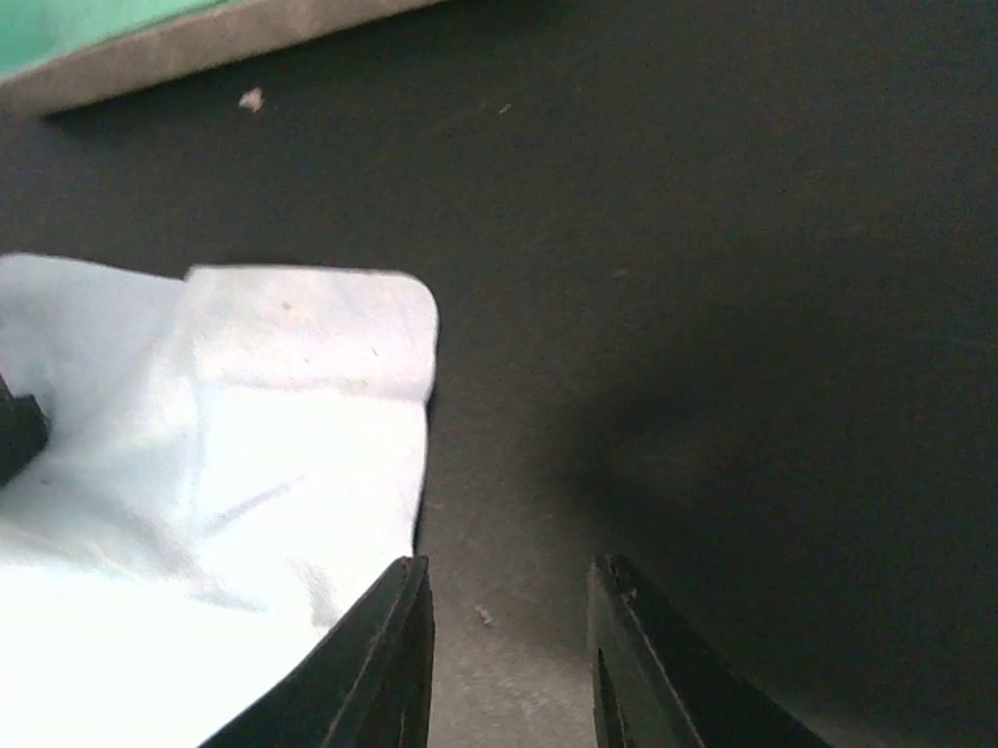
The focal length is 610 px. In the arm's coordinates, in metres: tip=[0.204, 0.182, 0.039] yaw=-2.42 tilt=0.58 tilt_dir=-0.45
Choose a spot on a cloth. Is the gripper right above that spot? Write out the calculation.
Cloth: at (223, 486)
Where the gripper would land: (549, 547)
Error right in the picture ≈ -0.081 m
Error up in the picture ≈ 0.010 m
Picture right, in the arm's axes = (cos(yaw), sin(yaw)) = (cos(-2.42), sin(-2.42)) = (-0.751, -0.661)
Picture up, in the arm's axes = (-sin(yaw), cos(yaw)) = (0.661, -0.751)
Move = error right × picture right + error up × picture up = -0.081 × (-0.751, -0.661) + 0.010 × (0.661, -0.751) = (0.067, 0.046) m
Goal = tip + move = (0.204, 0.182) + (0.067, 0.046) = (0.271, 0.228) m
Length of the move = √(0.067² + 0.046²) = 0.081 m
Lined up (within 0.02 m)? 0.081 ≥ 0.02, so no
